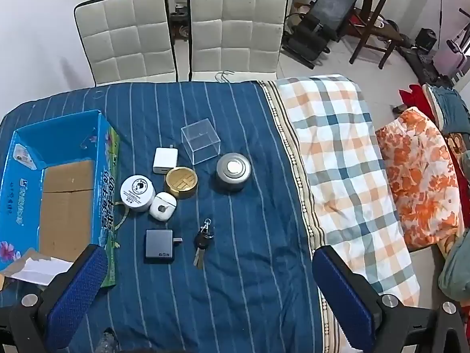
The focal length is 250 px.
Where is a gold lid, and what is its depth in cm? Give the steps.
Position in the image: (180, 179)
Edges: (165, 182), (197, 182)
Span in pixels = 197 - 165 = 32 px
Actual span ≈ 6.8 cm
Depth = focal length × actual span / span in pixels = 250 × 6.8 / 32 = 53.1 cm
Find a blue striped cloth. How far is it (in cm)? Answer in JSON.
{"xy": [249, 308], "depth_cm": 43.8}
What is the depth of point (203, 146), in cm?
53.8
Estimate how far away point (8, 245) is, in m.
0.413
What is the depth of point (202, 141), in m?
0.541
